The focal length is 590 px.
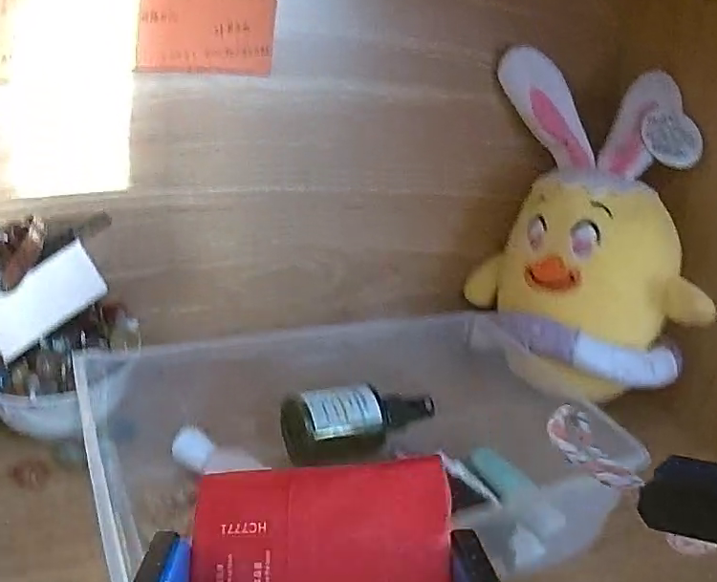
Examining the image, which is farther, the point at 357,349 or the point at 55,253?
the point at 357,349

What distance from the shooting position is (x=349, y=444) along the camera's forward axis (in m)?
0.323

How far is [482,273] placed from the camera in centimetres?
49.8

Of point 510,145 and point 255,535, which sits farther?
point 510,145

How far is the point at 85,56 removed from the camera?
1.020ft

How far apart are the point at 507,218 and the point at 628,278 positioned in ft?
0.480

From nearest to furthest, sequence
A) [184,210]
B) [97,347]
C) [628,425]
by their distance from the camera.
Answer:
[97,347], [184,210], [628,425]

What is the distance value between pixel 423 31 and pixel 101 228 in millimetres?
263

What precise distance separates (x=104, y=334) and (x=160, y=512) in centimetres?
11.6

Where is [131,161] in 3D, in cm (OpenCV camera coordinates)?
(-14.2, -8.7, 35.2)

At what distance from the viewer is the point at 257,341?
0.314 meters

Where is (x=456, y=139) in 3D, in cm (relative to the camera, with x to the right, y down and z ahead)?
(7.7, -12.2, 45.1)

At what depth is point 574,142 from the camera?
17.27 inches

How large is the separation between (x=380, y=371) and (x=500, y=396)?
0.263ft

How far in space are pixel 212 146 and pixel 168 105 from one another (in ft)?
0.136

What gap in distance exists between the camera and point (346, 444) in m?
0.322

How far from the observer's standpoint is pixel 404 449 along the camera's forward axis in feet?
1.166

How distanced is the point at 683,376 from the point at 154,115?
44.9cm

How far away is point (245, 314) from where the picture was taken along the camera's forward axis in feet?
1.414

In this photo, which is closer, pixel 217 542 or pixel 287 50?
pixel 217 542

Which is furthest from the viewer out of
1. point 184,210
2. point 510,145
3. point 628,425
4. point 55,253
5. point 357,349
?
point 510,145

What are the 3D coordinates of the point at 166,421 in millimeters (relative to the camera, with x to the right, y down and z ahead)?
(-107, 71, 311)

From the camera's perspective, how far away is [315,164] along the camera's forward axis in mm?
410
